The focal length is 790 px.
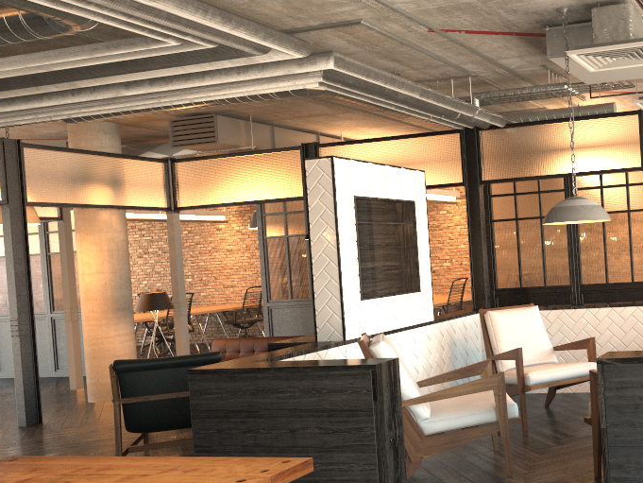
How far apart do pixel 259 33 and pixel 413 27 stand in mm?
1503

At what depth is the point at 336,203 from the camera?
228 inches

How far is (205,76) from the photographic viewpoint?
6.25 meters

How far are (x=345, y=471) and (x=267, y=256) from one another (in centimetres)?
702

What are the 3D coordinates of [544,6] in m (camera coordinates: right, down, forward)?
(1.50, -1.68, 5.46)

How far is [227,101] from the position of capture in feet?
23.8

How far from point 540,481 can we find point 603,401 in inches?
44.0

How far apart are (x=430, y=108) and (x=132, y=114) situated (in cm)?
251

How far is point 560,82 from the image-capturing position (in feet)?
26.0

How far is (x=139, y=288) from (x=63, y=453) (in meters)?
10.5

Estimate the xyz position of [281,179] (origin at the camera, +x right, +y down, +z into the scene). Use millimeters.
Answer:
(-406, -714, 9833)

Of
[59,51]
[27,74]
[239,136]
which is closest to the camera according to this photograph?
[59,51]

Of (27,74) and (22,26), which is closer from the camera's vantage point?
(22,26)

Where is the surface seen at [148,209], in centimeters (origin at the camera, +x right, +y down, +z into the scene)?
(-184, -36, 1034)

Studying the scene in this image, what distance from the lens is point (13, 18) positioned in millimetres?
5293

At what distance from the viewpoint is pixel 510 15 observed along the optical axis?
18.8 ft

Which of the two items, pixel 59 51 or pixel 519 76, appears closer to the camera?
pixel 59 51

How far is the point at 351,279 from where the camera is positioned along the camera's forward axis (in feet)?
19.3

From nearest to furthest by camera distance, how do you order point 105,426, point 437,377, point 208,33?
point 208,33 → point 437,377 → point 105,426

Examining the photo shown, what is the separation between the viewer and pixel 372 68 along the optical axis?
6.07 meters

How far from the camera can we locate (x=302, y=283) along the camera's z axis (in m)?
11.0

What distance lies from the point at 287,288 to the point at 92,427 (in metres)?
3.32

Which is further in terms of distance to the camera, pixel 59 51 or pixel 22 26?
pixel 59 51
